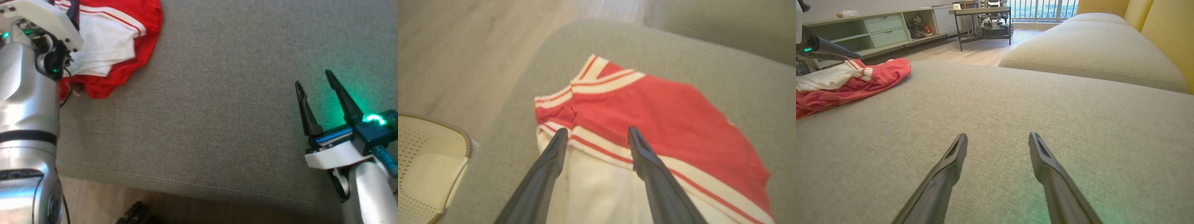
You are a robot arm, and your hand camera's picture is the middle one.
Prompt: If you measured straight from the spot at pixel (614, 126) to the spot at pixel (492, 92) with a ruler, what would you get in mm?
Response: 673 mm

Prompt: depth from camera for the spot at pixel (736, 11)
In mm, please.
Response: 332 mm

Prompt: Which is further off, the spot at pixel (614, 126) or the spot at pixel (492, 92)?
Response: the spot at pixel (492, 92)

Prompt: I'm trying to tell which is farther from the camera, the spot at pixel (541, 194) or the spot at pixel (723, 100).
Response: the spot at pixel (723, 100)

